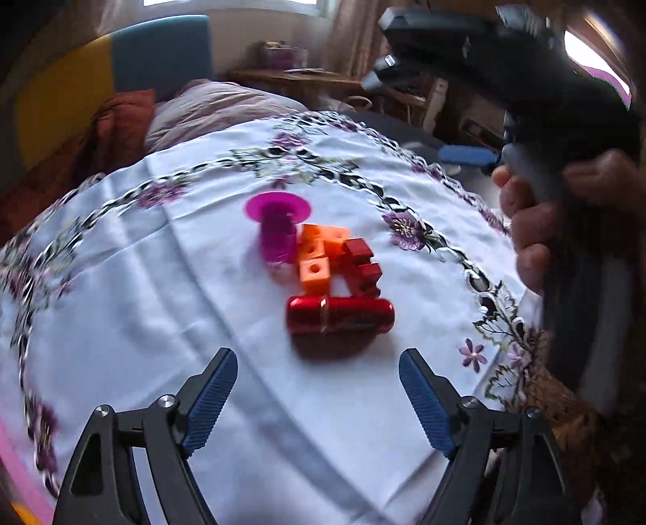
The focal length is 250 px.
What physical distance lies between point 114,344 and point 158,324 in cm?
4.1

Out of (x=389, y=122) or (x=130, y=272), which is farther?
(x=389, y=122)

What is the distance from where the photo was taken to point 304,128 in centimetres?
38.3

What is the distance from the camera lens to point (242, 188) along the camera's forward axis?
255mm

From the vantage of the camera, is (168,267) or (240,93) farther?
(240,93)

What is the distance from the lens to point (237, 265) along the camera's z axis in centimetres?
19.2

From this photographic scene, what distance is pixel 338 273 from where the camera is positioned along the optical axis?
19.8 cm

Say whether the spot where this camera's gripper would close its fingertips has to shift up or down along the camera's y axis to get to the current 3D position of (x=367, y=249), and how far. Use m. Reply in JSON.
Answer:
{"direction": "up", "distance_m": 0.059}

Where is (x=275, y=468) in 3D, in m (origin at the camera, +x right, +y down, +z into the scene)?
(-0.023, 0.103, 0.108)

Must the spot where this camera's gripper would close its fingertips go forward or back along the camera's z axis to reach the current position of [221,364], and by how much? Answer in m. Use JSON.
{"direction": "back", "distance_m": 0.035}

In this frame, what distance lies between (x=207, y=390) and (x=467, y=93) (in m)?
2.859

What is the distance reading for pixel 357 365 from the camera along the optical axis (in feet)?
0.509

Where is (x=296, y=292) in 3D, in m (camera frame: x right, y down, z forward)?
(-0.016, 0.008, 0.185)

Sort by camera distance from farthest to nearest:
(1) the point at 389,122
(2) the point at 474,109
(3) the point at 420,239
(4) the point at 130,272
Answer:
(2) the point at 474,109 → (1) the point at 389,122 → (3) the point at 420,239 → (4) the point at 130,272

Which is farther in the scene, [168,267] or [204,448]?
[168,267]

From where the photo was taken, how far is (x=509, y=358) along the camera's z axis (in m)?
0.167

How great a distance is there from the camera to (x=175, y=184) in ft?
0.808

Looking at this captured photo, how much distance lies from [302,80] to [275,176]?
0.697 m

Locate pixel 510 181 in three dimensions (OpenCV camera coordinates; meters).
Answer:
(0.095, -0.050, 0.087)

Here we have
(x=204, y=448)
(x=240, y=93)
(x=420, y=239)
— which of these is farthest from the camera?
(x=240, y=93)

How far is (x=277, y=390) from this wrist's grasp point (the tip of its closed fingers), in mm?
39

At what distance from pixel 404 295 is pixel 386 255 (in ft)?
0.145

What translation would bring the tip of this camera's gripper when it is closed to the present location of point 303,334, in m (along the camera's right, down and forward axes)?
(-0.010, 0.000, 0.034)

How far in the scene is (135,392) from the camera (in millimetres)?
117

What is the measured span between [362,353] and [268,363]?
0.062m

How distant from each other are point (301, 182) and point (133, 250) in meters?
0.199

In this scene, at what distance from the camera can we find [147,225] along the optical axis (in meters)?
0.203
